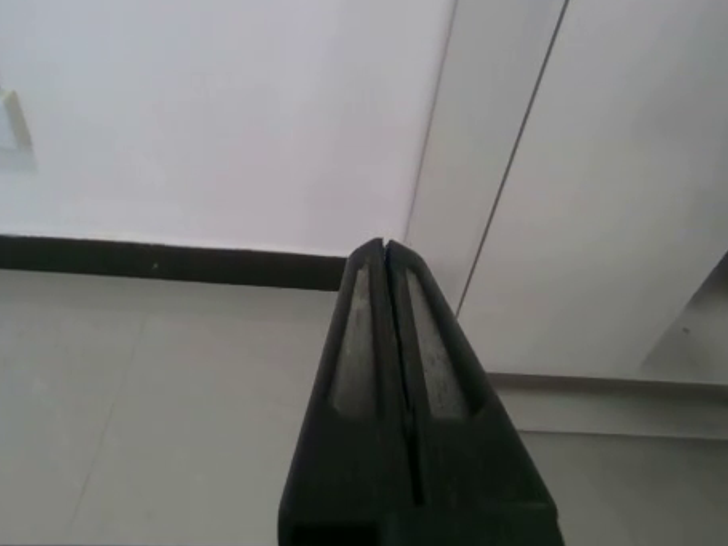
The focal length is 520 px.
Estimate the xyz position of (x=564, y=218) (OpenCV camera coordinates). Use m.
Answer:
(0.176, -0.048, 0.467)

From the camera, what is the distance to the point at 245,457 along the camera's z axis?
2.070 ft

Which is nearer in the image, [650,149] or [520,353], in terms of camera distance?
[650,149]

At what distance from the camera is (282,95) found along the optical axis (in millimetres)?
646

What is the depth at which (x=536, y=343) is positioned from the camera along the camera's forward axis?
0.58m

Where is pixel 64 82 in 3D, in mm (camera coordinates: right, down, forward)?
(-365, -232, 617)

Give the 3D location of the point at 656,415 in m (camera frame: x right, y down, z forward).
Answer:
(0.428, 0.209, 0.771)

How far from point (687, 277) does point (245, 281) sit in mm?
584

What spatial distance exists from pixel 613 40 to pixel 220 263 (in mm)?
595

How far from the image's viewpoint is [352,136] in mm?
687

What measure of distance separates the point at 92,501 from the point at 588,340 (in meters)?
0.59

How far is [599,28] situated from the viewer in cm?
36.1

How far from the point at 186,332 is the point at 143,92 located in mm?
329

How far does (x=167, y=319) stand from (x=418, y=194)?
406 mm

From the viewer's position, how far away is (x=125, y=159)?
682mm

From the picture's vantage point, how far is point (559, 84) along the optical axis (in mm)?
384

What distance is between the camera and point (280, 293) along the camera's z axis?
81.1cm

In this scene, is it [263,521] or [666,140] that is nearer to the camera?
[666,140]

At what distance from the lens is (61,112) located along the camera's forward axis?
2.092ft

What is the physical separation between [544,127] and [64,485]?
2.049ft
